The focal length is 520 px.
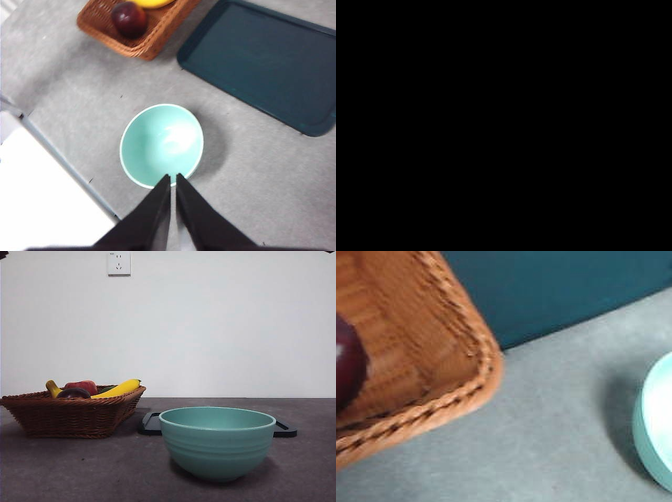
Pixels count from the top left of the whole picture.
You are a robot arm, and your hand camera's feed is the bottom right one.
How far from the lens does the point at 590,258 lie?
0.468 meters

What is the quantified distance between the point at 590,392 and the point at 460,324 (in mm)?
124

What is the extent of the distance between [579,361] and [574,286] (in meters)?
0.070

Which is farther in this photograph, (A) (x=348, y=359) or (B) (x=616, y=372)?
(B) (x=616, y=372)

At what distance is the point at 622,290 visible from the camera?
0.460 metres

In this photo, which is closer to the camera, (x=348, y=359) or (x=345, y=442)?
(x=345, y=442)

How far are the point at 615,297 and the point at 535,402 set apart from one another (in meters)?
0.129

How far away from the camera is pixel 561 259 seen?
18.05 inches

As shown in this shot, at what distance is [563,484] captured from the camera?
14.42 inches

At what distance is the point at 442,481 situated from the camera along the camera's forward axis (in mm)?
348

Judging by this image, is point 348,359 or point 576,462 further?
point 576,462

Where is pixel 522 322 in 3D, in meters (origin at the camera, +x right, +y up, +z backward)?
(0.014, 0.042, -0.418)

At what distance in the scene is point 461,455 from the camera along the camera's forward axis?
1.179 ft

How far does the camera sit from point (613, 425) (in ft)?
1.310

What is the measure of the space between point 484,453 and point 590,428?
0.277 ft

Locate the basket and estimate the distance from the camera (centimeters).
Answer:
[394, 366], 37.0 centimeters

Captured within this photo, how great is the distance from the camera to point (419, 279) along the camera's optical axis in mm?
356

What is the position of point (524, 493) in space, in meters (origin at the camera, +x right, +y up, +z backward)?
(0.013, -0.080, -0.356)
